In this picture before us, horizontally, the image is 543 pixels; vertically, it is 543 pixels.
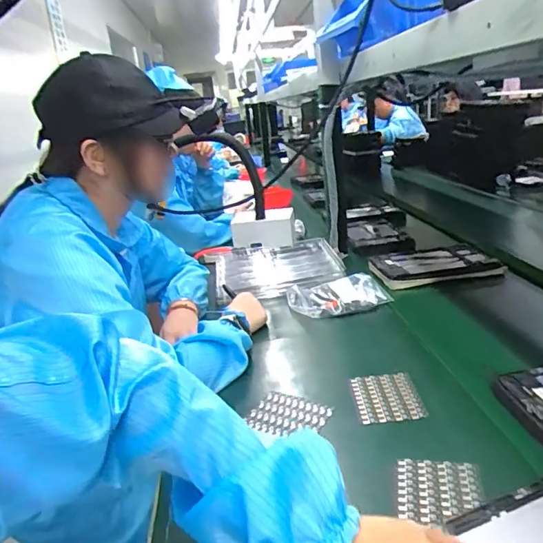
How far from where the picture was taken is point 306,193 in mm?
1951

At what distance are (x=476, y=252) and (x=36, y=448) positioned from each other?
96.7 centimetres

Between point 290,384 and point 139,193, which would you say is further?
point 139,193

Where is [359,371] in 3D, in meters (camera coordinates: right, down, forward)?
(0.127, 0.144, 0.682)

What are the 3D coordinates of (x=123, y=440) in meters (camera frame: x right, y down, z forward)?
(-0.111, 0.127, 0.355)

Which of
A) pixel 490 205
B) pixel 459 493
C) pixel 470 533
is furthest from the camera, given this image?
pixel 490 205

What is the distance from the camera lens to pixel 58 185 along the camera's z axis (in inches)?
29.17

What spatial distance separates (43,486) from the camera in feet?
0.95

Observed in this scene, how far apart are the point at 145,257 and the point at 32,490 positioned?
744 millimetres

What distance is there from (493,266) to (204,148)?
0.92 meters

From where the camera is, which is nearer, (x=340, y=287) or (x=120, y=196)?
(x=120, y=196)

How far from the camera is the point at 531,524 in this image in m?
0.39

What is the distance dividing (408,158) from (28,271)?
82.63 inches

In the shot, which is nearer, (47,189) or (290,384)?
(290,384)

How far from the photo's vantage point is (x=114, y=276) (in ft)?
2.21

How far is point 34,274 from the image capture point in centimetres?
65.5

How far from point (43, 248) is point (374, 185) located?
1489 mm

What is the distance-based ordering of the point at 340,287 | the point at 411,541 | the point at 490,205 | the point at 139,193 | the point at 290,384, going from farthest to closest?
the point at 490,205
the point at 340,287
the point at 139,193
the point at 290,384
the point at 411,541

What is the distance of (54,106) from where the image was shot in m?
0.73

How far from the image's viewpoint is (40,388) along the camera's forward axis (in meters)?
0.31

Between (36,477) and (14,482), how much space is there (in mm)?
12

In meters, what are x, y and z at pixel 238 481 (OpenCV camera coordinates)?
(-0.022, 0.138, 0.311)

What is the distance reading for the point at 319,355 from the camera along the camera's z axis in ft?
2.40
